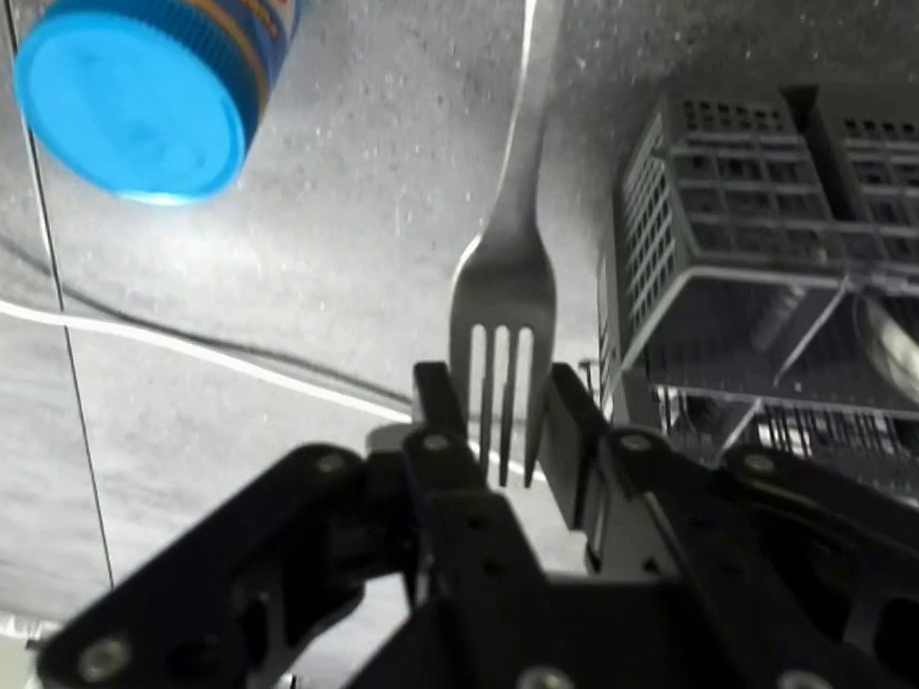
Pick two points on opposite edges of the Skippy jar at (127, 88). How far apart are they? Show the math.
Actual span ≈ 7.8 cm
Edges: (14, 88), (271, 88)
Apparent span = 271 - 14 = 257 px
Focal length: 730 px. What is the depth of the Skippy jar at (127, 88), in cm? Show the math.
Depth = focal length × actual span / apparent span = 730 × 7.8 / 257 = 22.2 cm
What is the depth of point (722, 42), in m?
0.300
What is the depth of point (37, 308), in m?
0.546
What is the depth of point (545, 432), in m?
0.157
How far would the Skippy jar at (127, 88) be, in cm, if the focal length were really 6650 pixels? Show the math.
Depth = focal length × actual span / apparent span = 6650 × 7.8 / 257 = 201.8 cm
